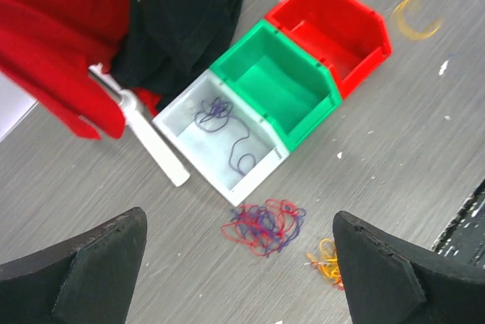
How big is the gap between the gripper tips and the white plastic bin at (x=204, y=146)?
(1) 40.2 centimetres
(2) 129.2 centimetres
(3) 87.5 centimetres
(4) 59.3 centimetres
1
